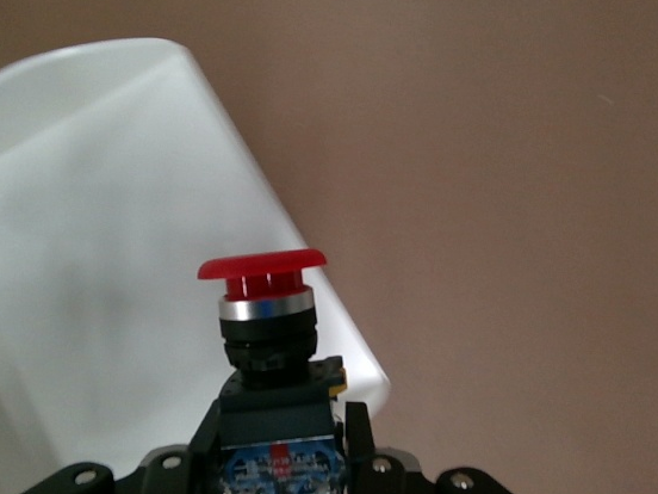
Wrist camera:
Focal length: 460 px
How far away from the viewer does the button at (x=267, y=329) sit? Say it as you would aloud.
Thirteen centimetres.

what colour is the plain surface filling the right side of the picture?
brown

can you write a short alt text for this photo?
a mushroom-style push button on a dark mount held up by a gripper, with a large smooth object and a plain surface behind it.

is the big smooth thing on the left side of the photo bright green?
no, the big smooth thing on the left is white.

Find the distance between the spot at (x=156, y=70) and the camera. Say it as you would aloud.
Thirty-one centimetres.

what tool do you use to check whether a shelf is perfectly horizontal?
a spirit level

